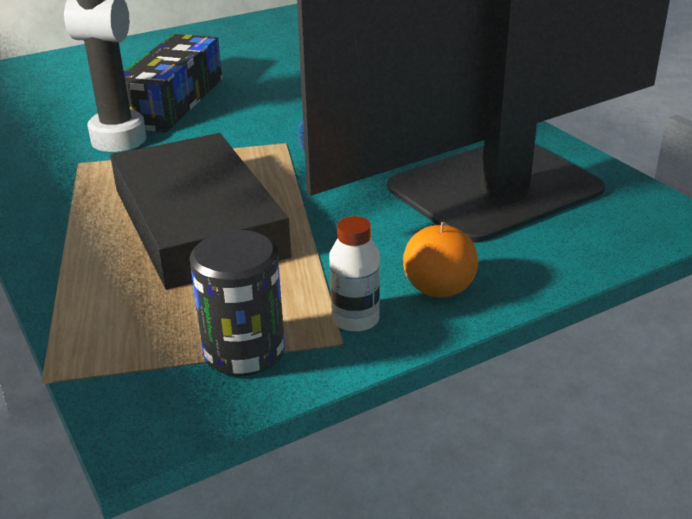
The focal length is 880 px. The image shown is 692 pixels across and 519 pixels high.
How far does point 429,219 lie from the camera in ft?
3.24

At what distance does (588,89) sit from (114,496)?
719 millimetres

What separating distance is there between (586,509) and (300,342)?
95.3cm

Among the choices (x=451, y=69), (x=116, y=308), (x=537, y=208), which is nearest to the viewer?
(x=116, y=308)

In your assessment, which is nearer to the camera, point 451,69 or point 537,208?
point 451,69

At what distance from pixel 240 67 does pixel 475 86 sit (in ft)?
1.85

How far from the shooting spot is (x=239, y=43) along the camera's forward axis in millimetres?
1498

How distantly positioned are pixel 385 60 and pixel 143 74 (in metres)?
0.46

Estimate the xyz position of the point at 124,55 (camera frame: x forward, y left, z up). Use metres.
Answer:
(1.459, 0.370, 0.340)

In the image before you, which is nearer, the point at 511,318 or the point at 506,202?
the point at 511,318

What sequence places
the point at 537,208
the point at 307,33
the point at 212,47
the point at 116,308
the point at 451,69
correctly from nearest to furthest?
1. the point at 307,33
2. the point at 116,308
3. the point at 451,69
4. the point at 537,208
5. the point at 212,47

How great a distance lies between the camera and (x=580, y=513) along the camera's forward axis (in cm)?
154.6

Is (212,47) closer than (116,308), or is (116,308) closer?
(116,308)

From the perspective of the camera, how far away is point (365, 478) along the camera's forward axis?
1624mm

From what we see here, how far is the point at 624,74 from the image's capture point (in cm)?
107.7

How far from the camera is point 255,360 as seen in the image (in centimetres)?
75.9

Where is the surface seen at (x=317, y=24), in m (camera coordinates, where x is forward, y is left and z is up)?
(0.805, 0.027, 0.216)

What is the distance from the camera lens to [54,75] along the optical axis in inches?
54.71

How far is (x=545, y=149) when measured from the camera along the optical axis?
1.14 meters

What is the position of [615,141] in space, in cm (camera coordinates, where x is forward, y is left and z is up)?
(279.3, -85.9, 37.7)

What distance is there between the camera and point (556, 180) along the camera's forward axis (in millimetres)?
1043

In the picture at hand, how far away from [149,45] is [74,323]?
792 millimetres

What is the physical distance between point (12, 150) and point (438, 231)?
634mm
